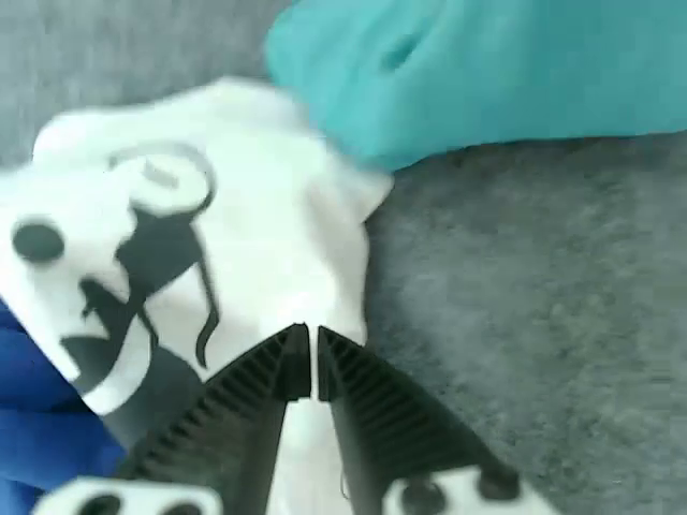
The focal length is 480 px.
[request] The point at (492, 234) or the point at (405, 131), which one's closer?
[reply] It's the point at (405, 131).
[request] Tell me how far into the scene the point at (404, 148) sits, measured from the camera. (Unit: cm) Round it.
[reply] It's 16 cm away.
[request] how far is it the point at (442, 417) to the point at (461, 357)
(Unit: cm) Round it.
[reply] I'd say 13 cm.
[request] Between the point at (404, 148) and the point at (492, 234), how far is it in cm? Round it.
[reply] Close to 8 cm.
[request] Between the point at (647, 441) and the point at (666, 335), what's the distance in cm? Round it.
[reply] It's about 6 cm.
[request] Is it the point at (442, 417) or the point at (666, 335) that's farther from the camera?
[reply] Probably the point at (666, 335).
